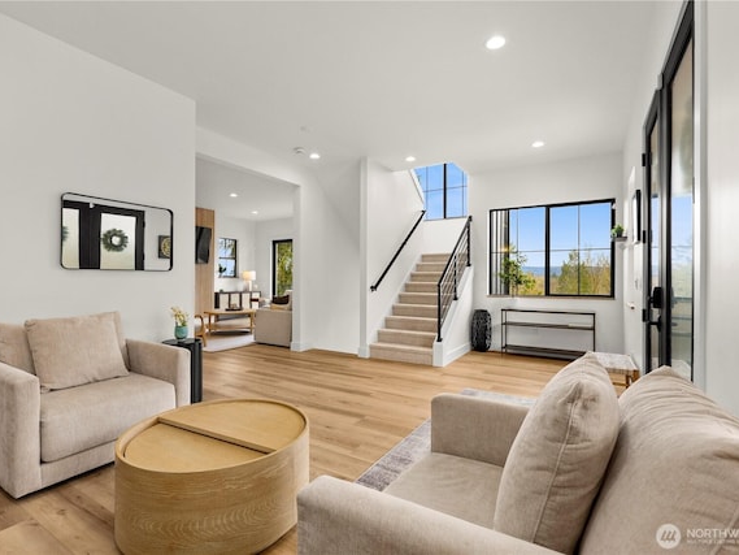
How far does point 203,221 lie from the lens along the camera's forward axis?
355 inches

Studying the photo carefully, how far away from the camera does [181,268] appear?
3671 mm

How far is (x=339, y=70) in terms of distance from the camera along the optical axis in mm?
3245

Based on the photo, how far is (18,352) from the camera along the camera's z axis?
237 centimetres

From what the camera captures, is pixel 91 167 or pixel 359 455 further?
pixel 91 167

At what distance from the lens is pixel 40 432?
6.44 feet

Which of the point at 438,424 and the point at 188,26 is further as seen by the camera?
the point at 188,26

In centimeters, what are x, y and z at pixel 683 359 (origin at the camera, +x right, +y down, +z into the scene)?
(148, 39, 192)

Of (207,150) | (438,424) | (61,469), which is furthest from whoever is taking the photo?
(207,150)

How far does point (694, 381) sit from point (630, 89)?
3105 millimetres

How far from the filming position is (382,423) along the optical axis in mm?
3054

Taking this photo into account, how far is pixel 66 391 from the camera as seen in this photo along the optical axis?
7.44 ft

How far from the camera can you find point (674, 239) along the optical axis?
2.09 metres

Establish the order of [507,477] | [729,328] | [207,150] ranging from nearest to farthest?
1. [507,477]
2. [729,328]
3. [207,150]

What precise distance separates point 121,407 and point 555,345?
17.6 ft

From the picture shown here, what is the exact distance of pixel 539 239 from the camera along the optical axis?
599 centimetres

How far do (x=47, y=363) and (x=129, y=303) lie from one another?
99 cm

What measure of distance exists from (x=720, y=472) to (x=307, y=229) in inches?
227

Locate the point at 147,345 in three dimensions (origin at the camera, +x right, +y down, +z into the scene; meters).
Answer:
(-1.56, 0.47, 2.75)

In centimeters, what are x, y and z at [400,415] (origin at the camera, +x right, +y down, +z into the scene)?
(25, 112, 324)

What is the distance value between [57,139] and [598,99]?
4556 millimetres

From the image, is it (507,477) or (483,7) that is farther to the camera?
(483,7)

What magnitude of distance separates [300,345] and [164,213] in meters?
3.07
